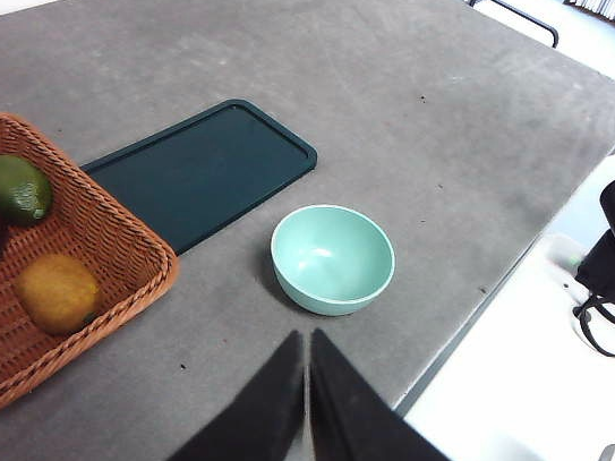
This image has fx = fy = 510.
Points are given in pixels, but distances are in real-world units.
Can you measure the spot at <366, 129> to the spot at <232, 92>? A rough figure will do. Write numbers in words.
=> twenty centimetres
How far is the spot at <232, 92> from where the picture was taken? A rough figure will do. Write numbers in words.
=> seventy-two centimetres
What's the z-distance of the spot at <70, 186> from the camera? A rough figure will do. Write numbers in words.
=> forty-nine centimetres
How far do you reckon the spot at <428, 242> is from the spot at <70, 186>? A rough figure will do. Write numbers in words.
=> thirty-eight centimetres
depth check: the spot at <394, 302> vs the spot at <514, 128>, which is farther
=> the spot at <514, 128>
Under 100 centimetres from the camera, the spot at <428, 242>? Return a boolean.
=> true
